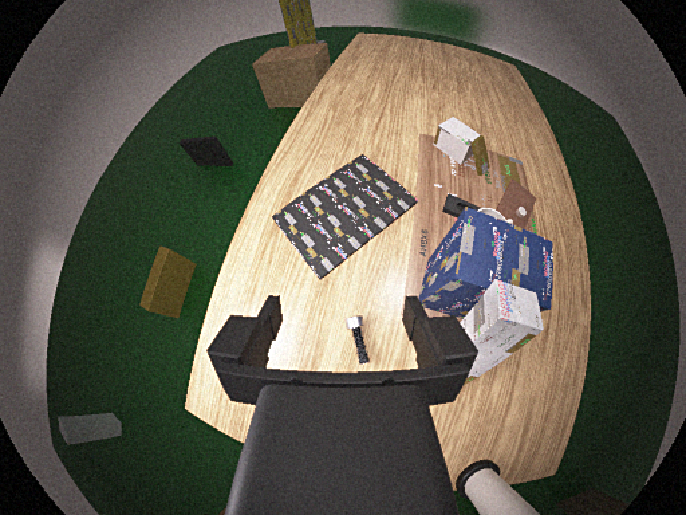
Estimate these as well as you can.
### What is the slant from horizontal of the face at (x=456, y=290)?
90 deg

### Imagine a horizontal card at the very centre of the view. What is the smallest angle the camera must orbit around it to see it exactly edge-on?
70 deg

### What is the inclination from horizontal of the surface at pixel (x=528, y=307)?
27 deg

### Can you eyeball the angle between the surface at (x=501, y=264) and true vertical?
90 deg

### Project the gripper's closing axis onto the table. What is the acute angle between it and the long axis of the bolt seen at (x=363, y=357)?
77 deg

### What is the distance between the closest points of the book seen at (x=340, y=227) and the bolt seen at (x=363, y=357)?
0.085 metres

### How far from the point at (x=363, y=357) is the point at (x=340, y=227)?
0.237 metres

